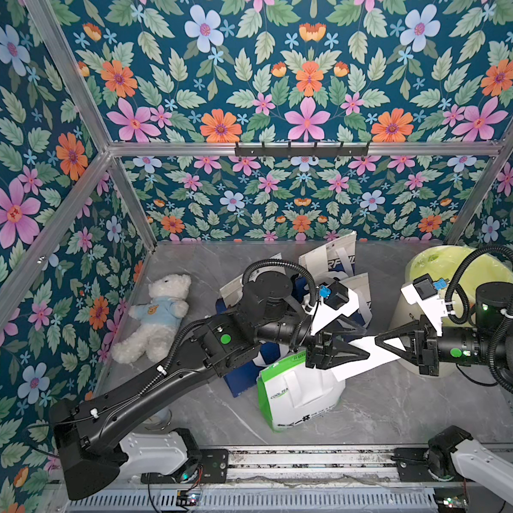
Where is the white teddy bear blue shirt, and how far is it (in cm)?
(158, 318), 94.2 cm
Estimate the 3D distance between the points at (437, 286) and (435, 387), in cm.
52.5
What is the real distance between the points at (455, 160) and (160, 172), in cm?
94.9
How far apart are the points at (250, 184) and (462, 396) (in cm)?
90.5
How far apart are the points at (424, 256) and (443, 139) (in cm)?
41.1
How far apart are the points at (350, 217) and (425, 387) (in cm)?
62.7
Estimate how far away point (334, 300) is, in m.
0.457
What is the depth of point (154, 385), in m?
0.424
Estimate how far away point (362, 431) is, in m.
0.809
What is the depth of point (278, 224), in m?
1.205
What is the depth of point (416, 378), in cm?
89.4
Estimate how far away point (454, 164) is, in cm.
101.3
